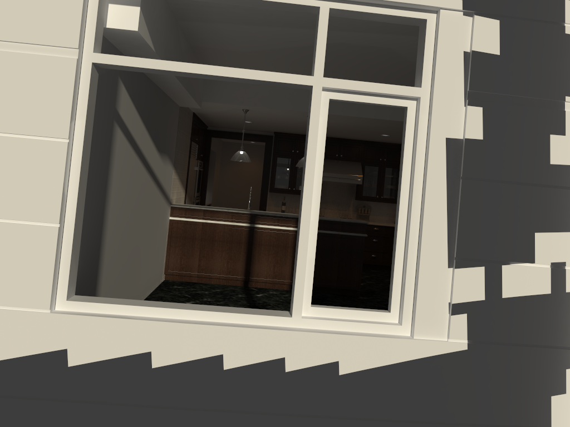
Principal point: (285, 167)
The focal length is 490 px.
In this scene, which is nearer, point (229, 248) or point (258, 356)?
point (258, 356)

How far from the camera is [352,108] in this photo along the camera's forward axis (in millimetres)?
7101

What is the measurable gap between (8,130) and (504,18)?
10.8ft

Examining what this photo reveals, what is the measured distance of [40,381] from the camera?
3.03 meters

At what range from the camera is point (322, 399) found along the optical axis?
10.3 feet

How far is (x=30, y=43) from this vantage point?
3097 millimetres

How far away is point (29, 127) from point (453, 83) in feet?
9.05

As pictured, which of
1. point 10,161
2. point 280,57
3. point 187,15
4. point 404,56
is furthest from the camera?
point 280,57

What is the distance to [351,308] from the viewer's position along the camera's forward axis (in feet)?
11.0

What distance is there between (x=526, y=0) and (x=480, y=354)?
239 cm

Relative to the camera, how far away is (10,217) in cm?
305

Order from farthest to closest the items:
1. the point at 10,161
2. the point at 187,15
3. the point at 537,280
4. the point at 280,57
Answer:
the point at 280,57
the point at 187,15
the point at 537,280
the point at 10,161

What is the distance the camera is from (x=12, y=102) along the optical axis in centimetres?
307

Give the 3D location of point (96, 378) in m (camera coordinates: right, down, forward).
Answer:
(-1.17, 1.31, 3.05)

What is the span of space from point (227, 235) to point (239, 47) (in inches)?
110

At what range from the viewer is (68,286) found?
10.3 ft

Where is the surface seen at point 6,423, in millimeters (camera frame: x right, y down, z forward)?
(-1704, 1572, 3012)

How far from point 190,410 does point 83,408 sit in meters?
0.66

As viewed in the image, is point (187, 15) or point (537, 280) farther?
point (187, 15)

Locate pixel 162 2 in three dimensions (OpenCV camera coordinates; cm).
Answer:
(-102, -137, 410)

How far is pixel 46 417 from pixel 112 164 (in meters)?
1.92

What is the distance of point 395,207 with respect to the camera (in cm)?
1050
